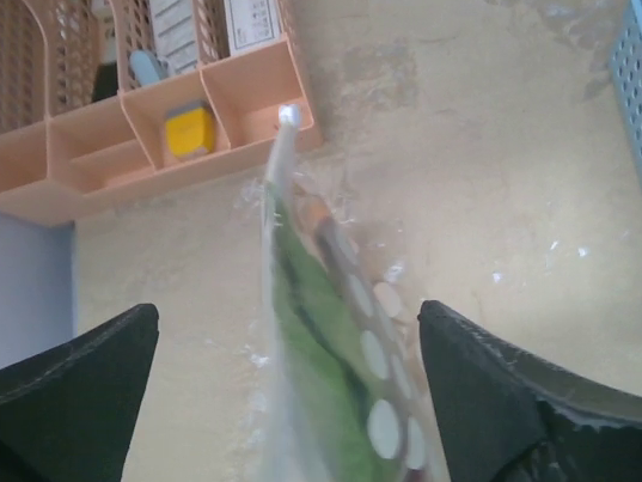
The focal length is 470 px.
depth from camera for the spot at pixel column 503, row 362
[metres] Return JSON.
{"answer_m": 0.093}
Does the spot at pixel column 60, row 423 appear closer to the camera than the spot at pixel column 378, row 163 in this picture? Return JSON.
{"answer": true}
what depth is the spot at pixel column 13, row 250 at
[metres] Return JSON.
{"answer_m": 0.469}
